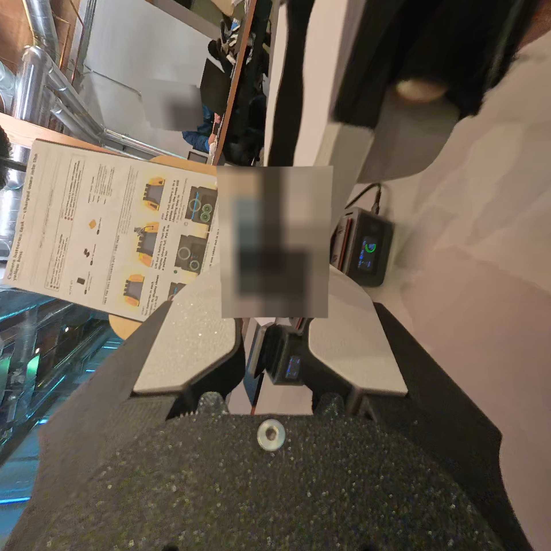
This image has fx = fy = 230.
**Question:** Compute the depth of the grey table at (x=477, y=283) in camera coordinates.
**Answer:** Maybe 167 millimeters.

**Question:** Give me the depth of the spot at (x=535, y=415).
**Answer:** It's 128 millimeters away.

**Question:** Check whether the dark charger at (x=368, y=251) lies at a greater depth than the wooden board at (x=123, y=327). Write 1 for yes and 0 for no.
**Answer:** 0

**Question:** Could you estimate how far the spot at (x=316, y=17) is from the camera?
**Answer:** 69 millimeters.

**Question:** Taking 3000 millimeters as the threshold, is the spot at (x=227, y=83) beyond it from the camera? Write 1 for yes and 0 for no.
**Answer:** 0

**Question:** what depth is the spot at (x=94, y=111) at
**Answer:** It's 3685 millimeters away.

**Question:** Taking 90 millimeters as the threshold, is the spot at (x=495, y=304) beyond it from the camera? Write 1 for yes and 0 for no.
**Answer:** 1

